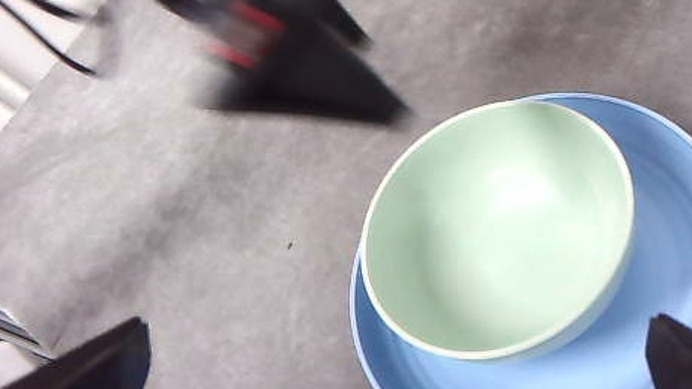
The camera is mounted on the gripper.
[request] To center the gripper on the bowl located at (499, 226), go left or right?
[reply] Right.
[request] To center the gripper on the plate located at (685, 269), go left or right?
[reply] Right.
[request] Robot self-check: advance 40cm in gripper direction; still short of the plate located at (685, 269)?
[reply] No.
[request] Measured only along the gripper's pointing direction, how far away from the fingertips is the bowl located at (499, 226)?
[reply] 23.4cm.
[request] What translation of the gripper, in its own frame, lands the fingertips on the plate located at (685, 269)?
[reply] 13.4cm right, 8.4cm down, 17.6cm forward.
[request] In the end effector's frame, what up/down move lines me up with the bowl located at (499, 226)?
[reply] 8.9cm down.
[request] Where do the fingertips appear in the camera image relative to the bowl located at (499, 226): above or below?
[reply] Below.
